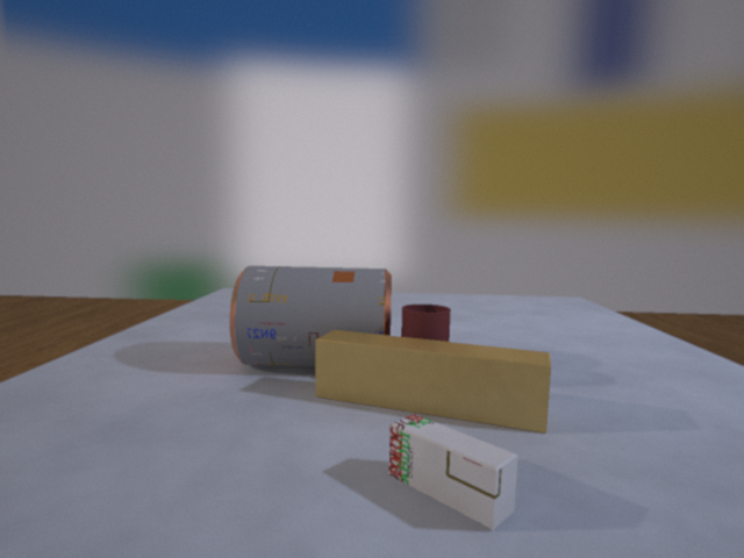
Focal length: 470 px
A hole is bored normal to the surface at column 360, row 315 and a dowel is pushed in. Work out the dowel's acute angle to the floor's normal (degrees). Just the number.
75

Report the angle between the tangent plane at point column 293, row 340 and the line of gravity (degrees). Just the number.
14

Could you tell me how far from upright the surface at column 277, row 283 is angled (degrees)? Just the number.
50

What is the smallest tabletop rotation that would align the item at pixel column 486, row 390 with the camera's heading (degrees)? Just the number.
71

